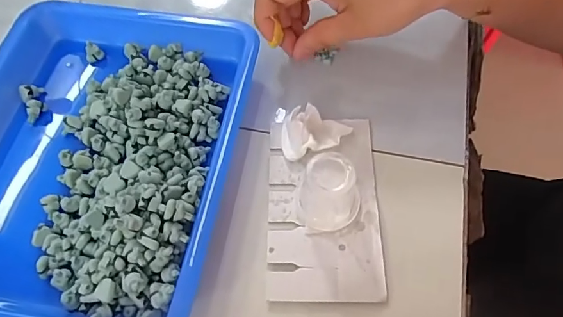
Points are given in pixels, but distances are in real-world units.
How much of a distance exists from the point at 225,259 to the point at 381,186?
0.103m

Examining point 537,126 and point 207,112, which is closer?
point 207,112

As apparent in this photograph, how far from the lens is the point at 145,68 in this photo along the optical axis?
1.000 feet

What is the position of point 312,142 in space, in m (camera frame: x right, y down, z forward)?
(0.019, -0.010, 0.270)

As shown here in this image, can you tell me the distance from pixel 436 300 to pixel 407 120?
4.51 inches

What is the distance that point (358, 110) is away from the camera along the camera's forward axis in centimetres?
29.3

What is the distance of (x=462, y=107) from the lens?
300 millimetres

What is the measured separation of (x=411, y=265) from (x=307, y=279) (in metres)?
0.059

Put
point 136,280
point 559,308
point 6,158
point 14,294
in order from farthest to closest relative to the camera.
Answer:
1. point 559,308
2. point 6,158
3. point 14,294
4. point 136,280

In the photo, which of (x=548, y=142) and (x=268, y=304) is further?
(x=548, y=142)

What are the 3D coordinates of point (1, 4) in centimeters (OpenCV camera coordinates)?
(-22.3, -12.2, 34.8)

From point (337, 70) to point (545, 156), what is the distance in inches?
41.37

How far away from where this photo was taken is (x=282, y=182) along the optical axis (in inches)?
10.60

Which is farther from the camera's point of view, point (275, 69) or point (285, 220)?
point (275, 69)

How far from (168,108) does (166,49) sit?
52 mm

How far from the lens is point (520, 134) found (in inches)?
44.39

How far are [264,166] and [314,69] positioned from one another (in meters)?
0.085

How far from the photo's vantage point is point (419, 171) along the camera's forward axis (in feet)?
0.900

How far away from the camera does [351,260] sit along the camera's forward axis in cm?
24.4

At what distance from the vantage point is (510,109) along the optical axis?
3.593 ft

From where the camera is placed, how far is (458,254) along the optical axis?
25.0 centimetres

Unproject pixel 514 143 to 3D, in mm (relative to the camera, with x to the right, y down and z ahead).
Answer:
(603, -40, 1141)

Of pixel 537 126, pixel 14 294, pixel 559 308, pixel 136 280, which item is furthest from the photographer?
pixel 537 126
